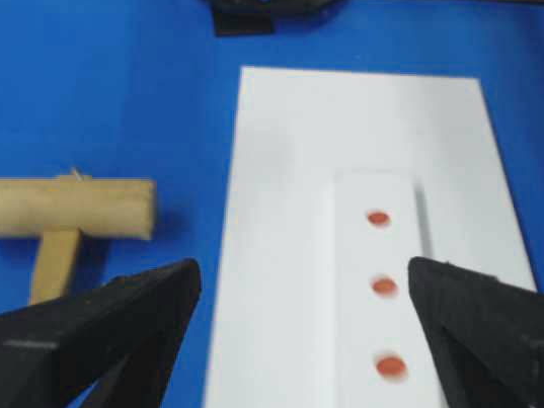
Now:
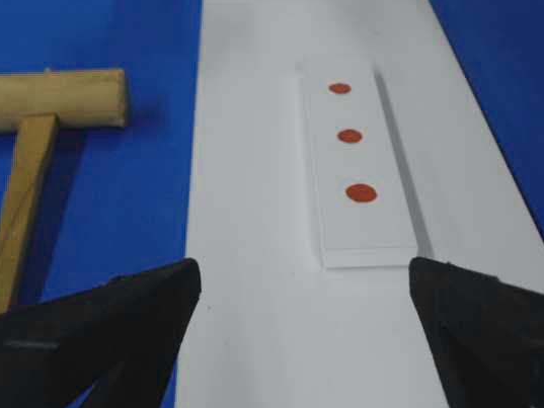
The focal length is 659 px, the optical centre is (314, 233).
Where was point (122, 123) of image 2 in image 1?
[147, 237]
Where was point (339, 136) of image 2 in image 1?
[372, 284]
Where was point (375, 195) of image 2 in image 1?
[405, 371]
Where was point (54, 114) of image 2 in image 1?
[77, 230]
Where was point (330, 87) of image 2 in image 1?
[368, 216]
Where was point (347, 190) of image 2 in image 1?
[375, 359]
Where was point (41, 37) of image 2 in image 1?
[70, 106]
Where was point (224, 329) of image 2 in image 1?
out of view
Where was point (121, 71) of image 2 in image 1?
[151, 184]
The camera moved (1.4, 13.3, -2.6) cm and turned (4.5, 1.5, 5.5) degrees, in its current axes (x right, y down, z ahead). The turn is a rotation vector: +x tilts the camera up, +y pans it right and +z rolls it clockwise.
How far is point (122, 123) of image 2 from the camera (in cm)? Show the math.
Same point in image 1: (147, 237)
Lens distortion: small
Corrected for the turn = (147, 237) rotated by (-4.5, -1.5, -5.5) degrees = (131, 306)
Shift in y = 306 − 123 = 183 px
Pixels from centre = 306 − 233 = 73 px
Depth = (focal length × move down − pixels from centre × move ahead) / shift = (659 × 13.3 − 73 × (-2.6)) / 183 = (8764.7 − (-189.8)) / 183 = 8954.5 / 183 = 48.9 cm
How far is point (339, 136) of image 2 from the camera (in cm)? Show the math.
Same point in image 1: (372, 284)
Lens distortion: small
Corrected for the turn = (372, 284) rotated by (-4.5, -1.5, -5.5) degrees = (362, 331)
Shift in y = 331 − 136 = 195 px
Pixels from centre = 331 − 233 = 98 px
Depth = (focal length × move down − pixels from centre × move ahead) / shift = (659 × 13.3 − 98 × (-2.6)) / 195 = (8764.7 − (-254.8)) / 195 = 9019.5 / 195 = 46.3 cm
